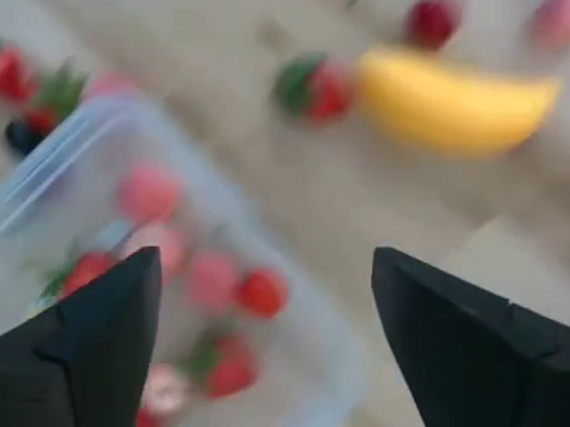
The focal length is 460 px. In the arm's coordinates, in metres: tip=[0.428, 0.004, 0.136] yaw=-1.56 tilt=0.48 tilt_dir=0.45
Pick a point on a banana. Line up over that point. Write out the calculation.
Banana: at (459, 111)
Going straight down, the gripper lands at: (311, 241)
Offset right in the image ≈ 0.071 m
Offset up in the image ≈ 0.062 m
Image right, in the arm's axes = (cos(yaw), sin(yaw)) = (cos(-1.56), sin(-1.56)) = (0.011, -1.000)
Image up, in the arm's axes = (-sin(yaw), cos(yaw)) = (1.000, 0.011)
Move = offset right × image right + offset up × image up = 0.071 × (0.011, -1.000) + 0.062 × (1.000, 0.011) = (0.063, -0.070) m
New position = tip + move = (0.428, 0.004) + (0.063, -0.070) = (0.491, -0.066) m
Length of the move = √(0.063² + (-0.070)²) = 0.094 m
Already lined up (within 0.02 m)? 0.094 ≥ 0.02, so no
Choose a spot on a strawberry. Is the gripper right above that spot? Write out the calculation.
Strawberry: at (261, 294)
Going straight down, the gripper lands at: (311, 241)
Offset right in the image ≈ -0.023 m
Offset up in the image ≈ -0.025 m
Image right, in the arm's axes = (cos(yaw), sin(yaw)) = (cos(-1.56), sin(-1.56)) = (0.011, -1.000)
Image up, in the arm's axes = (-sin(yaw), cos(yaw)) = (1.000, 0.011)
Move = offset right × image right + offset up × image up = -0.023 × (0.011, -1.000) + (-0.025) × (1.000, 0.011) = (-0.025, 0.023) m
New position = tip + move = (0.428, 0.004) + (-0.025, 0.023) = (0.403, 0.027) m
Length of the move = √((-0.025)² + 0.023²) = 0.034 m
Lined up (within 0.02 m)? 0.034 ≥ 0.02, so no
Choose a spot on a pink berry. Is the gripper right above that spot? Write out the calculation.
Pink berry: at (435, 14)
Going straight down, the gripper lands at: (311, 241)
Offset right in the image ≈ 0.064 m
Offset up in the image ≈ 0.114 m
Image right, in the arm's axes = (cos(yaw), sin(yaw)) = (cos(-1.56), sin(-1.56)) = (0.011, -1.000)
Image up, in the arm's axes = (-sin(yaw), cos(yaw)) = (1.000, 0.011)
Move = offset right × image right + offset up × image up = 0.064 × (0.011, -1.000) + 0.114 × (1.000, 0.011) = (0.115, -0.063) m
New position = tip + move = (0.428, 0.004) + (0.115, -0.063) = (0.543, -0.059) m
Length of the move = √(0.115² + (-0.063)²) = 0.131 m
Lined up (within 0.02 m)? 0.131 ≥ 0.02, so no
